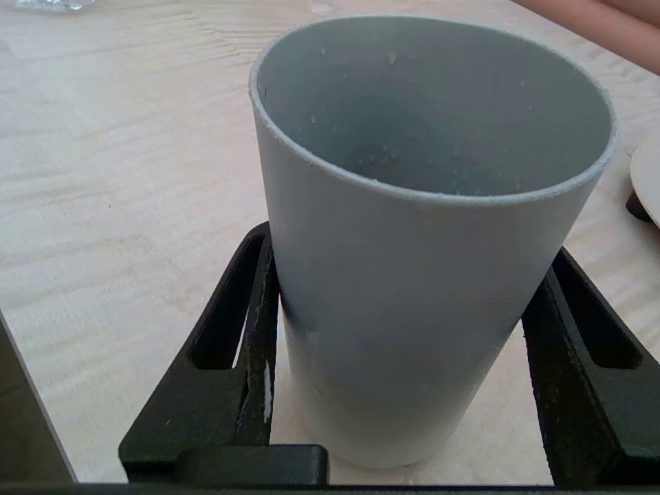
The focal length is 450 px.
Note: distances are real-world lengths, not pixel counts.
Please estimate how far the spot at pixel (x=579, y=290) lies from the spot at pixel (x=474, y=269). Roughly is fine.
4 cm
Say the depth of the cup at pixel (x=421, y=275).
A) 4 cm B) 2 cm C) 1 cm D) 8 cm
D
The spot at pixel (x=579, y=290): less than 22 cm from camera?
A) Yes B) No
A
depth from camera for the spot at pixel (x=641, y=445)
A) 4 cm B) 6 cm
B
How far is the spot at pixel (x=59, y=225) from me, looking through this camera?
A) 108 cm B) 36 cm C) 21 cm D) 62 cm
C
